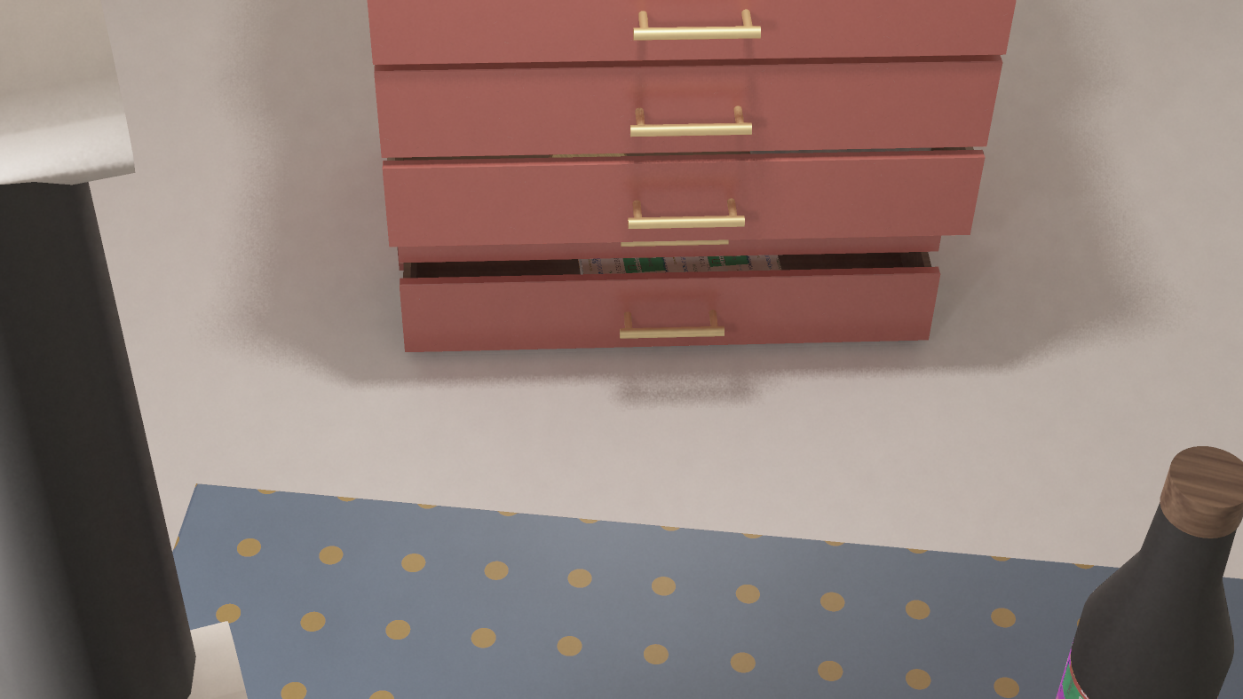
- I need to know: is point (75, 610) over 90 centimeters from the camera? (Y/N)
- N
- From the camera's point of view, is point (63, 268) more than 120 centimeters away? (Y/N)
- N
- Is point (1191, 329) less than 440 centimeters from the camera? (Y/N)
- Y
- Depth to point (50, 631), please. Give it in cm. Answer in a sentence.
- Its depth is about 60.6 centimeters.
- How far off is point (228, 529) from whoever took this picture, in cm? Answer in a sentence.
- Point (228, 529) sits about 97.7 centimeters away.
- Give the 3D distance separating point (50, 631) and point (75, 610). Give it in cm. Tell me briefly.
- roughly 1.1 centimeters
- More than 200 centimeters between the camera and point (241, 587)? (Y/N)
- N
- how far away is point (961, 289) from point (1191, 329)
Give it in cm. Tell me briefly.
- Approximately 26.1 centimeters.
